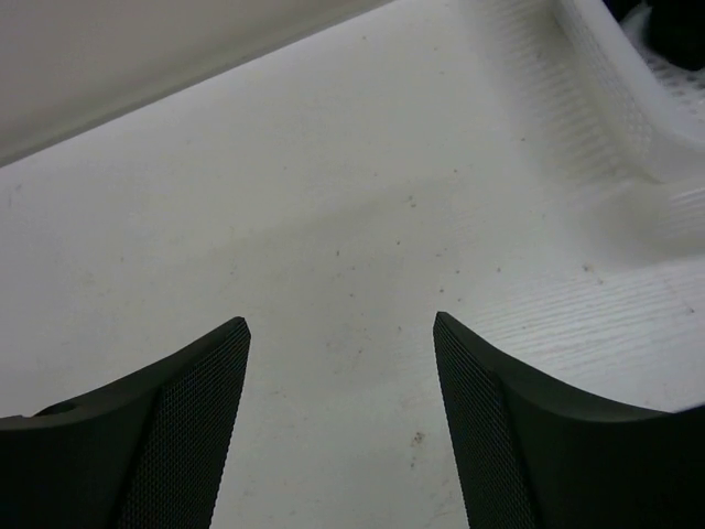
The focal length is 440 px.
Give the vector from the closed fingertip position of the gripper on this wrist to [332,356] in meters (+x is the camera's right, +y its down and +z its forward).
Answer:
(-0.013, 0.050, 0.194)

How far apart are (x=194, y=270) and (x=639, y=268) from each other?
1.212 ft

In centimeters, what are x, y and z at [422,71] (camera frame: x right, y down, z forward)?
(6.6, -19.1, 41.7)

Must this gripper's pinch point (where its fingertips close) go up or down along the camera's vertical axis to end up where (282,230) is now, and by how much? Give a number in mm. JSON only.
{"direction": "up", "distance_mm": 54}

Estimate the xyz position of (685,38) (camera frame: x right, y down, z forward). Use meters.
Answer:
(0.244, -0.170, 0.316)

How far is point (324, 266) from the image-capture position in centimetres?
37.3

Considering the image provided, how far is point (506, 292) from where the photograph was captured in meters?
0.323

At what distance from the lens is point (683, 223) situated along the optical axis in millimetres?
304

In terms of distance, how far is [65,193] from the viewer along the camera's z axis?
0.506m

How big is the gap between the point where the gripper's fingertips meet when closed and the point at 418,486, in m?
0.200

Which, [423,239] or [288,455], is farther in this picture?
[423,239]

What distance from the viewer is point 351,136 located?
0.414m

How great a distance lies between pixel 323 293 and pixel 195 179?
201 mm

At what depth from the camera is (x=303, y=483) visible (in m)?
0.316

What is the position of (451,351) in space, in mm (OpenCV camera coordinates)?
(28, 24, 124)

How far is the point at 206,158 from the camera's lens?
1.505 feet

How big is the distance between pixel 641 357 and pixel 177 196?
0.432 metres

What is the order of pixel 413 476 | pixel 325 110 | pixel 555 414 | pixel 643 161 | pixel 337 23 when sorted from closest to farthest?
pixel 555 414 < pixel 413 476 < pixel 643 161 < pixel 325 110 < pixel 337 23

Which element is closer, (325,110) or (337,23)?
(325,110)

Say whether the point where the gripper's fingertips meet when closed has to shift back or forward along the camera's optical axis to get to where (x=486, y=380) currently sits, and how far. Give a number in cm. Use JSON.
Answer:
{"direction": "back", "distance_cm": 5.9}

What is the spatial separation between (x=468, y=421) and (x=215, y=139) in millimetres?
439

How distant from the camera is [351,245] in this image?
37.3 cm

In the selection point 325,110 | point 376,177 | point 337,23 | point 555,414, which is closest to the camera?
point 555,414

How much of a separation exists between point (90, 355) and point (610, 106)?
0.505m

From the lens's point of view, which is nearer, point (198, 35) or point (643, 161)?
point (643, 161)

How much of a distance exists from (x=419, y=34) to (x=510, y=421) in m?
0.447

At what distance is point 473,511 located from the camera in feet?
0.340
